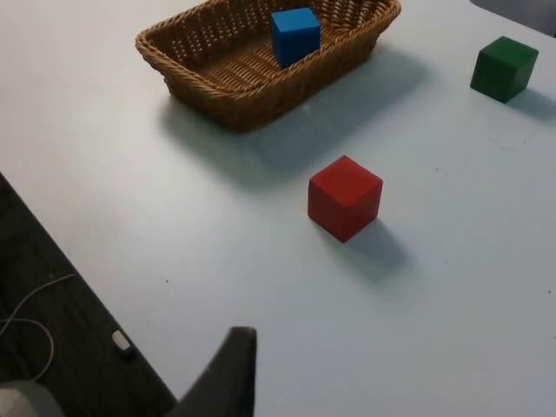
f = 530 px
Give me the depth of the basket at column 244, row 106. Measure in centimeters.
Around 55.1 centimeters

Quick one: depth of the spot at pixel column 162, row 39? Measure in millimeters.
Around 645 millimeters

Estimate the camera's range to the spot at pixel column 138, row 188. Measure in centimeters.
Around 55.6 centimeters

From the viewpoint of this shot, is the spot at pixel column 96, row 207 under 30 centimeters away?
No

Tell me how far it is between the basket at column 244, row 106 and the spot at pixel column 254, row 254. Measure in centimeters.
Around 16.3 centimeters

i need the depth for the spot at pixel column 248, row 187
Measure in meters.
Around 0.553 meters

